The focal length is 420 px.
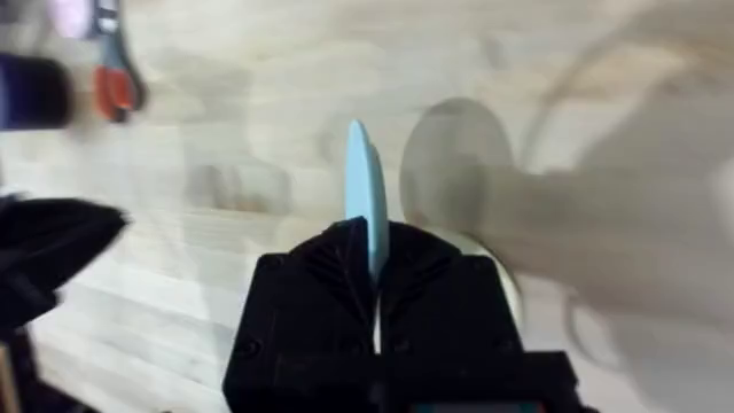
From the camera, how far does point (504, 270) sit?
29.3 centimetres

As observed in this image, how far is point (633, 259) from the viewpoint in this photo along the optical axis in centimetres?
25.5

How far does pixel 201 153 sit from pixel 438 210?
26.7 centimetres

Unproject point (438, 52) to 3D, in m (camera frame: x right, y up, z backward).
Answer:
(0.046, 0.103, -0.290)

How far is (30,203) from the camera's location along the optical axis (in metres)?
0.263

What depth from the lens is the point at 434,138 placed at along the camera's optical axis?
11.99 inches

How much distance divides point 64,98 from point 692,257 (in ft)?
2.245

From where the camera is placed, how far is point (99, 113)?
52.4 centimetres

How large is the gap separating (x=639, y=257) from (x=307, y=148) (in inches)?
10.13

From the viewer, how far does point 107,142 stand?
0.527m

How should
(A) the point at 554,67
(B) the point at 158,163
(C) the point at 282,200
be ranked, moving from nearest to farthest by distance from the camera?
(A) the point at 554,67
(C) the point at 282,200
(B) the point at 158,163

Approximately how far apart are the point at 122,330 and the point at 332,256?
0.586m

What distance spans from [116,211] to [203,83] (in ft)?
0.633

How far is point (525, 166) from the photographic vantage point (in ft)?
0.906

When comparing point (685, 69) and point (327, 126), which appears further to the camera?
point (327, 126)

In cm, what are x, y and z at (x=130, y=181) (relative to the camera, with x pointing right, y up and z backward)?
(-29.8, 2.3, -51.7)

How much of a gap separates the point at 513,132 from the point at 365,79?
12.0 centimetres

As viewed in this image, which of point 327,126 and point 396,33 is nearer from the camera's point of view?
point 396,33

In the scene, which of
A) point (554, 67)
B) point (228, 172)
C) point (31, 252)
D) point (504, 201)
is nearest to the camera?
point (31, 252)

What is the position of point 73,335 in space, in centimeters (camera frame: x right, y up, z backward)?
(-48.5, -22.0, -68.1)

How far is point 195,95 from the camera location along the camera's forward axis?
0.427m

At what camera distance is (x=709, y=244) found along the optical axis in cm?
23.5
